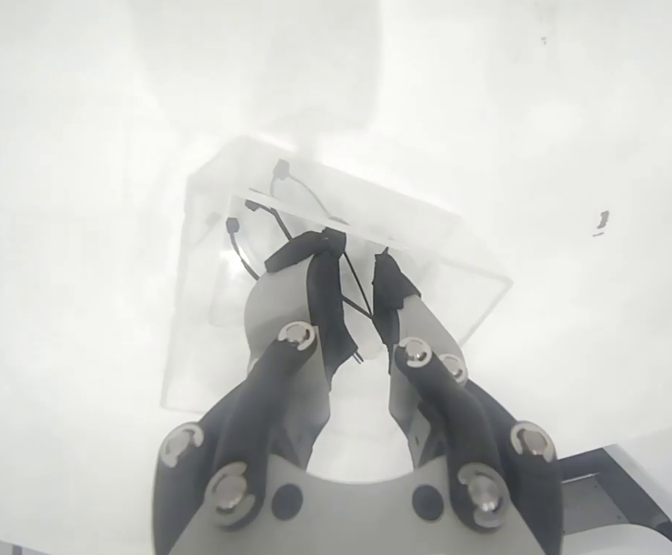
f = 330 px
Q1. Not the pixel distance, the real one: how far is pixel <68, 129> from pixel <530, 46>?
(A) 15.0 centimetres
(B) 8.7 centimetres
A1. A

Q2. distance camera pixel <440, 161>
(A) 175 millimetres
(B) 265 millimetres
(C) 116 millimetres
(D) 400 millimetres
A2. C

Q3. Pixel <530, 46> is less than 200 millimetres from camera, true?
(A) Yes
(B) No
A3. A

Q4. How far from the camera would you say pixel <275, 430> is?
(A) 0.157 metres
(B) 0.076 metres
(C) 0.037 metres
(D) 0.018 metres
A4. B

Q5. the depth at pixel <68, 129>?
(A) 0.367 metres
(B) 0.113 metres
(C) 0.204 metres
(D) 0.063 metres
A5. B

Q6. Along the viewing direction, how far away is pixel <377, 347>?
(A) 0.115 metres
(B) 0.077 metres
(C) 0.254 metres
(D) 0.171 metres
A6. D

